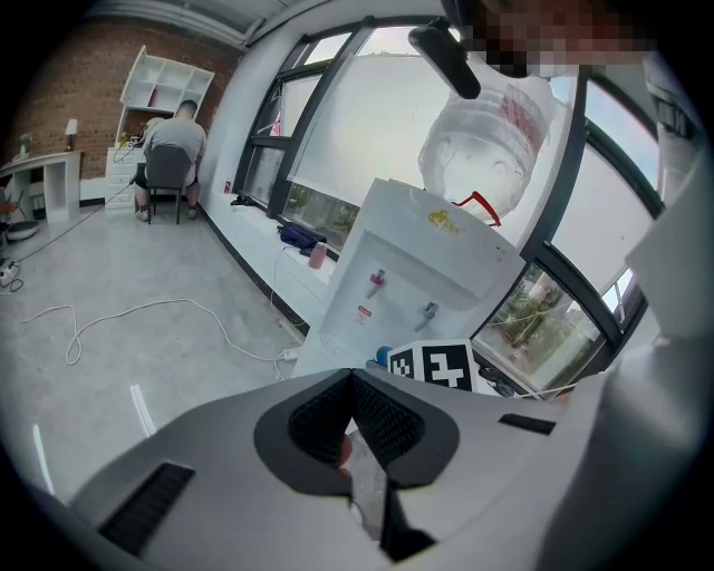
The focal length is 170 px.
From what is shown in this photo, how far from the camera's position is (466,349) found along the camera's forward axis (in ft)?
0.514

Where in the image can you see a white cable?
(146, 306)

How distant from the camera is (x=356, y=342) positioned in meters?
0.409

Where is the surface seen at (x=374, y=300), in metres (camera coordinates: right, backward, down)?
(0.041, -0.365, 0.034)

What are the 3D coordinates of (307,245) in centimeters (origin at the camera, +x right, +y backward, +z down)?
(-31.3, -105.9, -25.7)

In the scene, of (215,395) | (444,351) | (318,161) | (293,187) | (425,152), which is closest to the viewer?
(444,351)

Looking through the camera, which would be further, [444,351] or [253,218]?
[253,218]

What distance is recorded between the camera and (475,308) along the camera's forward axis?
250 mm

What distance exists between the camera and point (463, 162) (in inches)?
9.23

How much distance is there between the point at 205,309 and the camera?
2.539 feet

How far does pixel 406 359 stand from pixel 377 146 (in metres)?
1.191

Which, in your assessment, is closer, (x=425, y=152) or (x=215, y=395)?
(x=425, y=152)

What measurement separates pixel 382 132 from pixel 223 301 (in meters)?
1.455

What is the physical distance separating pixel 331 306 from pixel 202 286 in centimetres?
107.7

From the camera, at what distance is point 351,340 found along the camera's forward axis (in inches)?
16.26

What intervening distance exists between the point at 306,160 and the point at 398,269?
1.382m

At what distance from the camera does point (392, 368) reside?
19.2cm

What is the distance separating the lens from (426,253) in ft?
0.859
